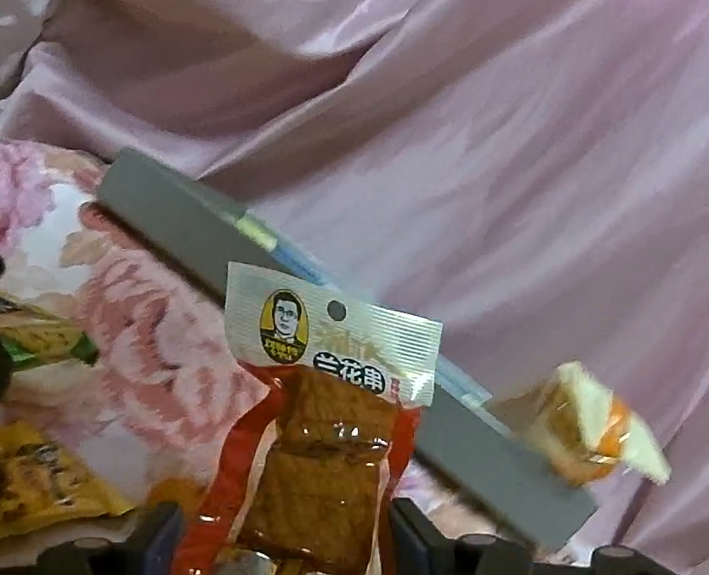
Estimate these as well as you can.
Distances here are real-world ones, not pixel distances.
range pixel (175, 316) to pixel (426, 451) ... 6.1 inches
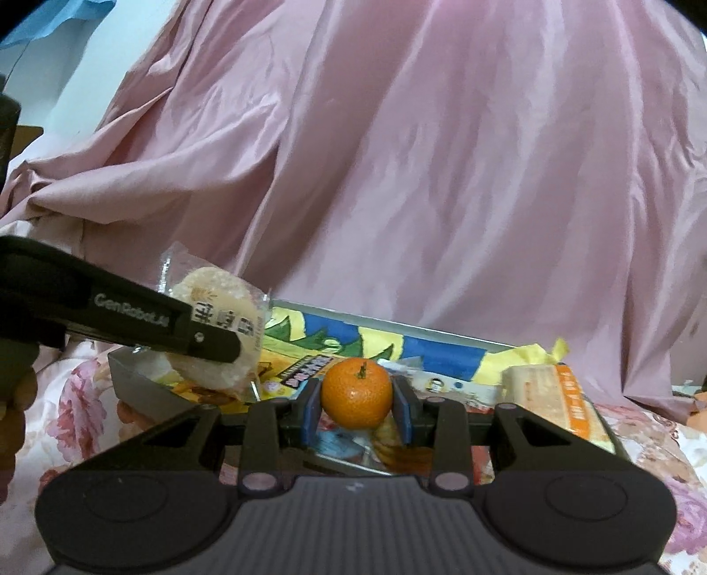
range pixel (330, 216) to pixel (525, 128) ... 11.3 inches
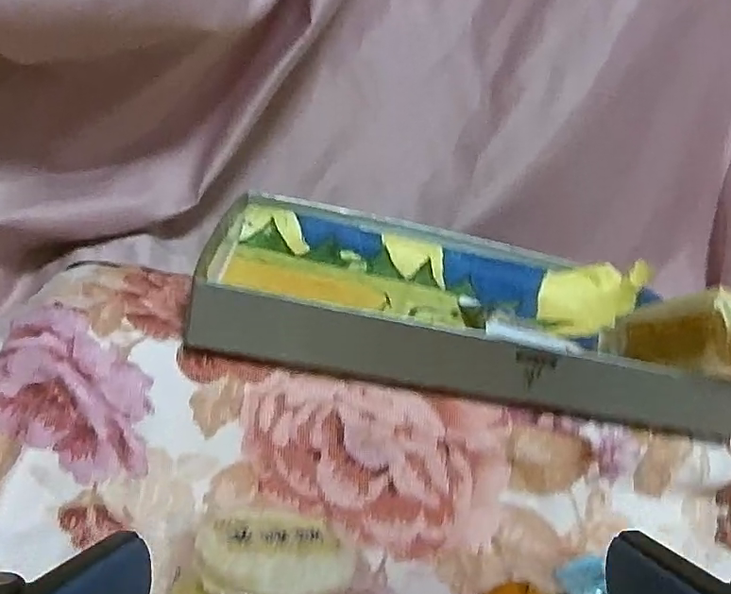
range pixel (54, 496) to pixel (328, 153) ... 15.8 inches
